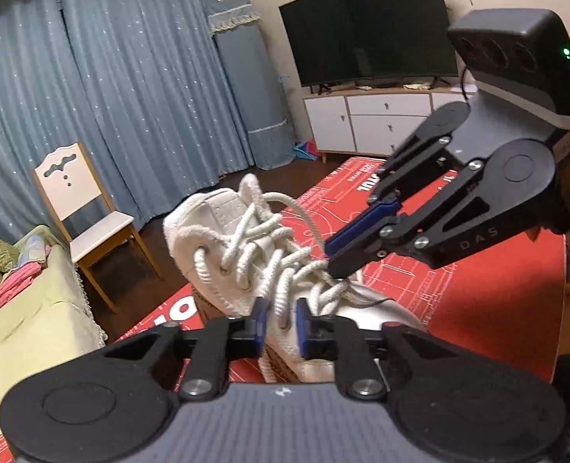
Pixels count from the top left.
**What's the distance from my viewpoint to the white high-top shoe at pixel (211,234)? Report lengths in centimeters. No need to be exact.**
about 17 centimeters

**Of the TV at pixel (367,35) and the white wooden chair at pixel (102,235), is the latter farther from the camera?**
no

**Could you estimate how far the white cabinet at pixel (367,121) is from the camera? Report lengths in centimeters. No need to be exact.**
about 183 centimeters

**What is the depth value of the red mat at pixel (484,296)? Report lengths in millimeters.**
about 222 millimeters

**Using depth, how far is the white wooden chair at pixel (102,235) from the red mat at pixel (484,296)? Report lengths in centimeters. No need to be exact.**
about 157 centimeters

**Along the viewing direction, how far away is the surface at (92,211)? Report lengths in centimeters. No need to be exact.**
about 188 centimeters

